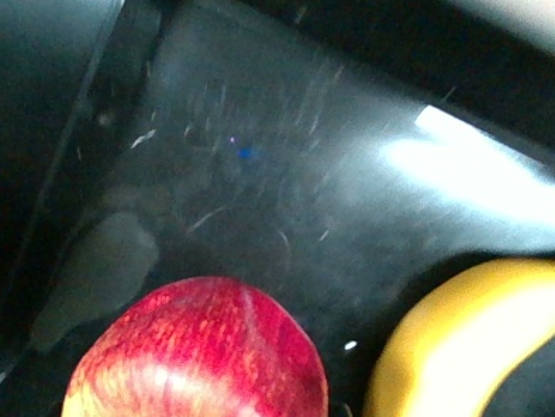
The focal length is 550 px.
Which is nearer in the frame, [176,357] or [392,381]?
[176,357]

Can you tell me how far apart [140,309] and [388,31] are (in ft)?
0.366

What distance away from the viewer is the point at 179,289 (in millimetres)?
140

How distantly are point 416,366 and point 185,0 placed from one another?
16.9 cm

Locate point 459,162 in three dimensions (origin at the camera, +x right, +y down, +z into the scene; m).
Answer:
(0.075, -0.019, 0.232)

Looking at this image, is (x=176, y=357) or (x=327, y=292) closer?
(x=176, y=357)

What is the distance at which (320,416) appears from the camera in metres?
0.124

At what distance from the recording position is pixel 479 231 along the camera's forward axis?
23.7cm

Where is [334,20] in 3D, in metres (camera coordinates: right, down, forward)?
(0.018, -0.062, 0.185)

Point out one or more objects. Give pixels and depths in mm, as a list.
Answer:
- black tray (45, 162): 220 mm
- banana (474, 352): 204 mm

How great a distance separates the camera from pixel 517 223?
0.776 ft

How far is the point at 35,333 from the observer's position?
9.28 inches

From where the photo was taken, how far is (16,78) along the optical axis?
17.2 centimetres

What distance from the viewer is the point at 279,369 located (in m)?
0.119

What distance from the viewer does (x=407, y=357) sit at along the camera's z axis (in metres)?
0.213

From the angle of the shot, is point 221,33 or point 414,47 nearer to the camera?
point 414,47

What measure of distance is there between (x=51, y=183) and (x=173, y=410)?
150 mm

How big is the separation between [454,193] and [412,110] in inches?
1.53
